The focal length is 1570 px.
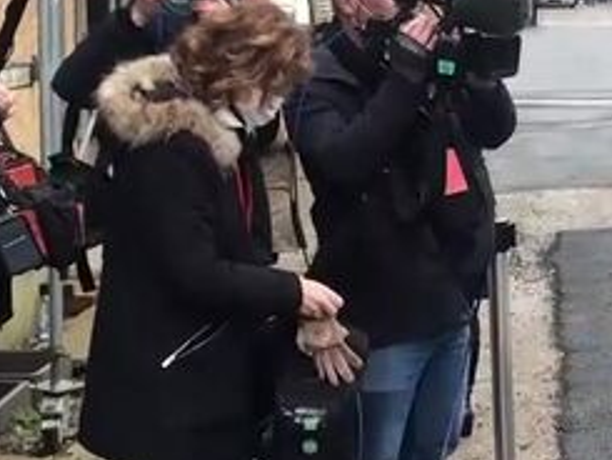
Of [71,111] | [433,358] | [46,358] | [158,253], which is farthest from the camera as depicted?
[46,358]

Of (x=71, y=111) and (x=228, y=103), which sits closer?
(x=228, y=103)

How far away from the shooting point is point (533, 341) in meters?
7.13

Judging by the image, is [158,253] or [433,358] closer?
[158,253]

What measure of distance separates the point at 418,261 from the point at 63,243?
2.71 ft

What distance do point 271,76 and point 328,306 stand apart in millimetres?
512

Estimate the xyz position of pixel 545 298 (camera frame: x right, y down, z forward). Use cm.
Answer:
(123, 36, 803)

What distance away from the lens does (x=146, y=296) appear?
3431mm

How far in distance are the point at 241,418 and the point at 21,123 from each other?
11.9 feet

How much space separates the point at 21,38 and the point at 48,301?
1703mm

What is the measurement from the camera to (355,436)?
357 centimetres

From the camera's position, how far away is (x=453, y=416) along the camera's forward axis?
4.09m

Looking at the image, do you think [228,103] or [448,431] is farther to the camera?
[448,431]

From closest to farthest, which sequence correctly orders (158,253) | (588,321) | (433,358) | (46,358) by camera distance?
(158,253)
(433,358)
(46,358)
(588,321)

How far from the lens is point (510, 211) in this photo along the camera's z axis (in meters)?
10.7

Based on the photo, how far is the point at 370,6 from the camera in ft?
12.5

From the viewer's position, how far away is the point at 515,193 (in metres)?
11.5

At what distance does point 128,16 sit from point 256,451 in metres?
1.53

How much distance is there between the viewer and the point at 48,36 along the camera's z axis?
5.72m

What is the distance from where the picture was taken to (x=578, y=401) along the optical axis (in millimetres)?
6098

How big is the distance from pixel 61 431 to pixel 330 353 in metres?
2.21

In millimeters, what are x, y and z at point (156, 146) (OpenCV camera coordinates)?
(-306, -173, 3324)

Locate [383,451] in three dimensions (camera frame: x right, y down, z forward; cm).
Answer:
(19, 54, 386)
